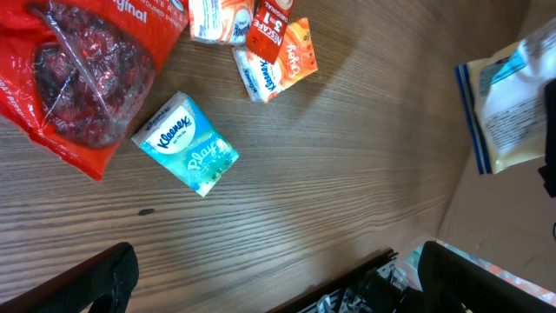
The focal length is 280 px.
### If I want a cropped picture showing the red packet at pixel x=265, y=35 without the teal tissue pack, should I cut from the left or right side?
left

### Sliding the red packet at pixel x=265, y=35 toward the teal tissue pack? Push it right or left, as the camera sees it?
left

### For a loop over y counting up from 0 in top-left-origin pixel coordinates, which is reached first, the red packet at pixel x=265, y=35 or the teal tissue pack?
the red packet

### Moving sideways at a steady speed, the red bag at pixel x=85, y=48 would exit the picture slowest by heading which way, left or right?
right

